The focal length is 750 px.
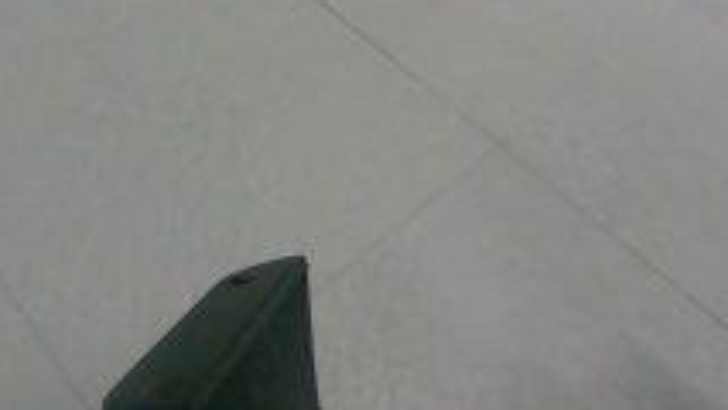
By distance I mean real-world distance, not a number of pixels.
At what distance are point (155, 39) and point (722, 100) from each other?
5.27 inches

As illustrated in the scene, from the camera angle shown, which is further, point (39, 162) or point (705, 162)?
point (39, 162)

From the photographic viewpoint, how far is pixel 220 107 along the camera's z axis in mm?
177

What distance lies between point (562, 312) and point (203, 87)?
0.098 metres

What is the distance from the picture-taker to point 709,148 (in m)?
0.148

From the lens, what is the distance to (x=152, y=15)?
198 mm

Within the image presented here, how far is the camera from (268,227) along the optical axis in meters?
0.157

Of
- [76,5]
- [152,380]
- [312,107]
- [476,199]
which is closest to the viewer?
[152,380]

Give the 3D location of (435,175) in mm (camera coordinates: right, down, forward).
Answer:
(16, -6, 157)

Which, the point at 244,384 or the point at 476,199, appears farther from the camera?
the point at 476,199

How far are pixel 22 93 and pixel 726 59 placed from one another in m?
0.162

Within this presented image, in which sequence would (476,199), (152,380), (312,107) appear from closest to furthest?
(152,380) < (476,199) < (312,107)

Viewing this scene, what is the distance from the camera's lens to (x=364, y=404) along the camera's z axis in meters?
0.132

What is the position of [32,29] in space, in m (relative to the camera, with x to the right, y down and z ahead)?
(-0.079, -0.042, 0.201)

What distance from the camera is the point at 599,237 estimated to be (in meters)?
0.142

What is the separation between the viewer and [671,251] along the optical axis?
137 mm

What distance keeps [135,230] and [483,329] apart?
7.5 centimetres

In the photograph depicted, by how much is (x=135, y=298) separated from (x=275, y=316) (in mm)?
75

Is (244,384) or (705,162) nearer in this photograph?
(244,384)

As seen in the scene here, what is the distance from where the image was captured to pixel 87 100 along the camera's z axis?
185 mm

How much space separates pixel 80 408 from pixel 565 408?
8.7 cm

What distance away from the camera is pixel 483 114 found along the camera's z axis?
163mm

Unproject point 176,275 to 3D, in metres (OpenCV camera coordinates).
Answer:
(-0.036, 0.014, 0.154)
